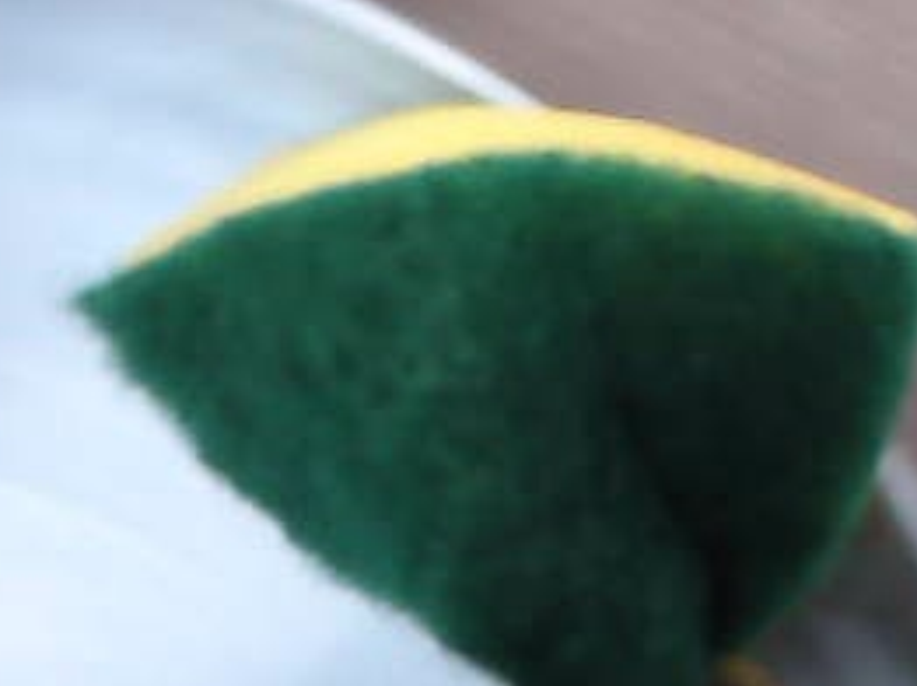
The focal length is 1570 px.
Prompt: Measured side to side, is the sponge at pixel (558,372) larger than 4.5 in? Reply YES or NO.
Response: NO

Prompt: Tell me the distance from the viewpoint to the sponge at pixel (558,372). Measure in inches.
Response: 4.3

